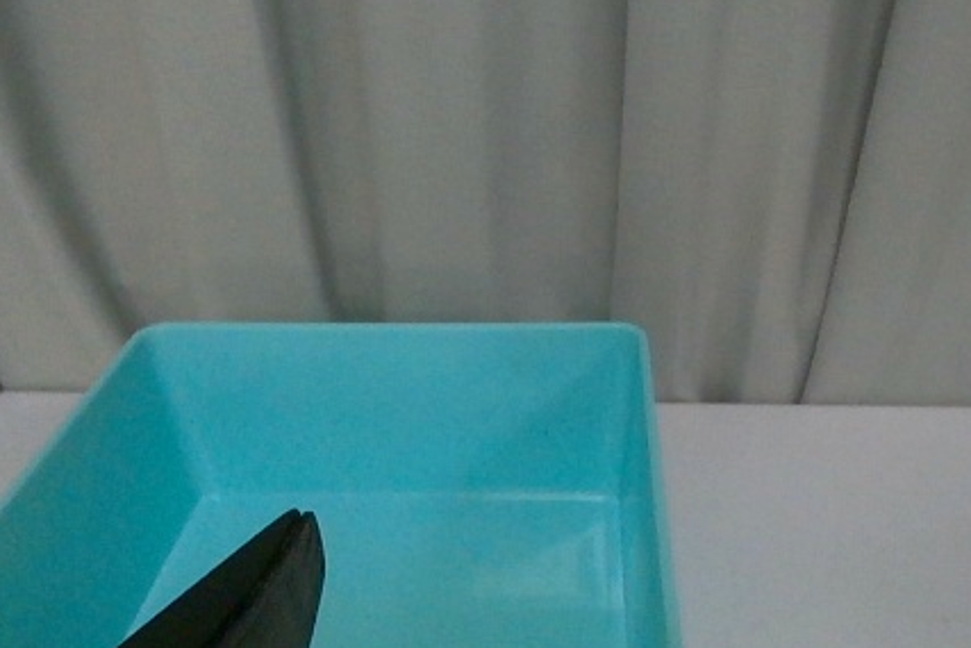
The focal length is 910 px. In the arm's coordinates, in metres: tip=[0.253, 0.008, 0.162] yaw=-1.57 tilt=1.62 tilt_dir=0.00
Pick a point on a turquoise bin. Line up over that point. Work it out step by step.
Turquoise bin: pixel (651, 451)
Going straight down, the gripper lands: below the picture
Gap right in the picture ≈ 0.019 m
Gap up in the picture ≈ 0.207 m
Picture right, in the arm's axes = (cos(yaw), sin(yaw)) = (cos(-1.57), sin(-1.57)) = (0.001, -1.000)
Picture up, in the arm's axes = (-sin(yaw), cos(yaw)) = (1.000, 0.001)
Move = gap right * picture right + gap up * picture up = 0.019 * (0.001, -1.000) + 0.207 * (1.000, 0.001) = (0.207, -0.019) m
Target = tip + move = (0.253, 0.008) + (0.207, -0.019) = (0.460, -0.011) m
Length of the move = sqrt(0.207^2 + (-0.019)^2) = 0.208 m
Lined up already (within 0.02 m)? 0.208 >= 0.02, so no
